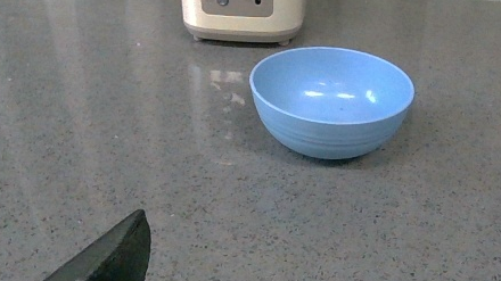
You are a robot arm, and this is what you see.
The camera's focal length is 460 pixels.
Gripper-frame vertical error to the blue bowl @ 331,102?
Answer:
The TCP, moving up or down in the gripper's frame to center on the blue bowl @ 331,102, needs to go 12.7 centimeters down.
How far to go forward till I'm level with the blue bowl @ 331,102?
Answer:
For the fingertips to be even with the blue bowl @ 331,102, the arm must advance 31.8 centimeters.
